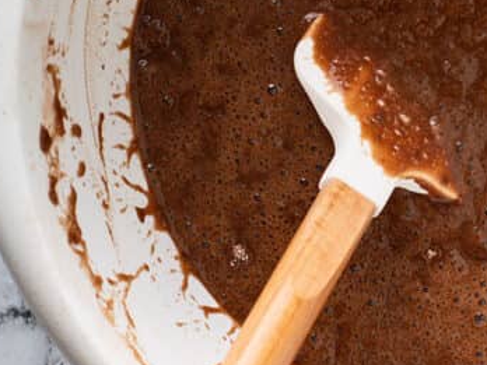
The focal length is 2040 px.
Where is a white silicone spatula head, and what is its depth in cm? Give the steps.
Location: (370, 119)
Edge pixels: (307, 31), (433, 197)
Apparent span = sqrt((433 - 307)**2 + (197 - 31)**2) = 208 px
True span ~ 5.8 cm
Distance = focal length * true span / apparent span = 2040 * 5.8 / 208 = 56.9 cm
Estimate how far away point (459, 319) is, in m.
0.59
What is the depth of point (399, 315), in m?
0.58
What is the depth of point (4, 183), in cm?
50.6
